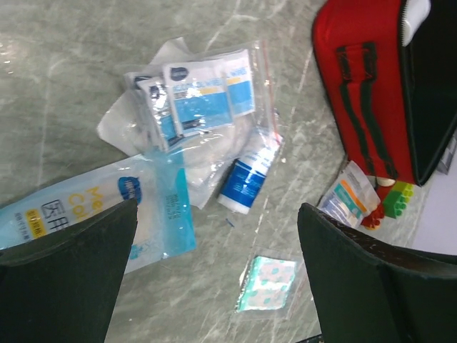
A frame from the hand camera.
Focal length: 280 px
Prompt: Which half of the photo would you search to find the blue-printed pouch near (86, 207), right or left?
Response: left

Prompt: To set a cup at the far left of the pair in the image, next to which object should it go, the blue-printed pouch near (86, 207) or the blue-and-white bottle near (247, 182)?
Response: the blue-printed pouch

